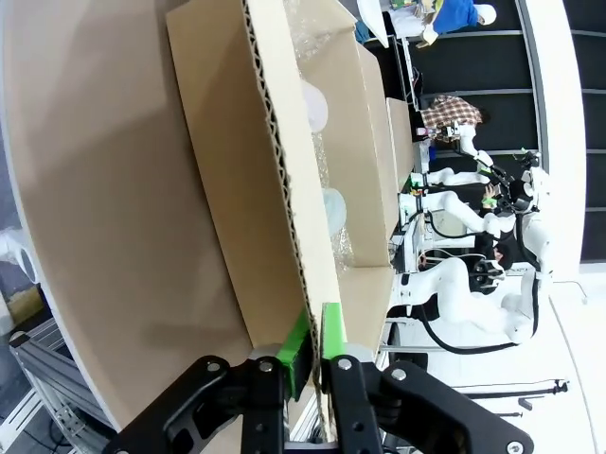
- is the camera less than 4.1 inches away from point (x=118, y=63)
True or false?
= false
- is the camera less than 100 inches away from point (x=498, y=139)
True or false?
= false
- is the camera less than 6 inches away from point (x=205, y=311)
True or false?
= false
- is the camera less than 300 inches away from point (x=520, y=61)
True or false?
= true
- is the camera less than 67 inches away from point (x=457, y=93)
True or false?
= false
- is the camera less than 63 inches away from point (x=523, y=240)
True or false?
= true
